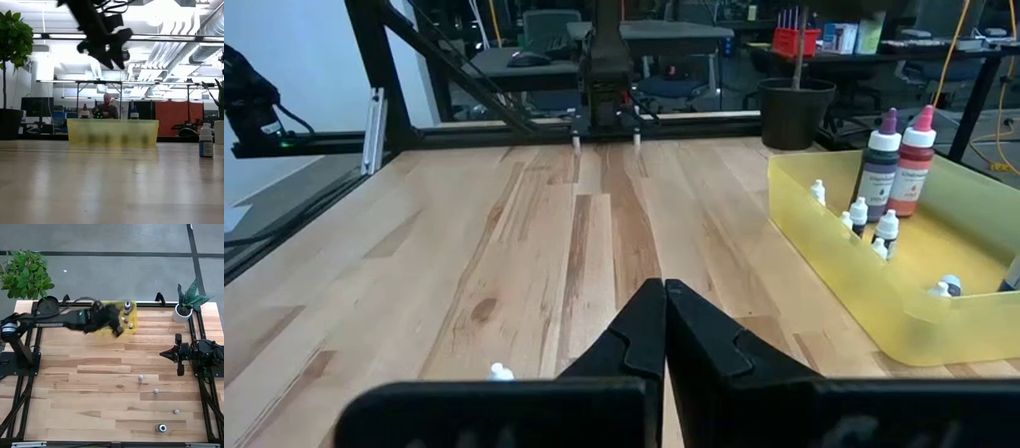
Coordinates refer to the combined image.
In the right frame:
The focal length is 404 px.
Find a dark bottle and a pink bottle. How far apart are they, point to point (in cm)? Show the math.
Dark bottle: at (881, 168), depth ≈ 41.9 cm
Pink bottle: at (913, 162), depth ≈ 42.2 cm
Gap in the image plane ≈ 3.8 cm
Depth gap = 42.2 - 41.9 = 0.3 cm
Distance = √(gap in the image plane² + depth gap²) = √(3.8² + 0.3²) = 3.8 cm
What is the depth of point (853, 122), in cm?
316.9
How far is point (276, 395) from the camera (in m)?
0.267
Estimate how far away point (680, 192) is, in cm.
53.9
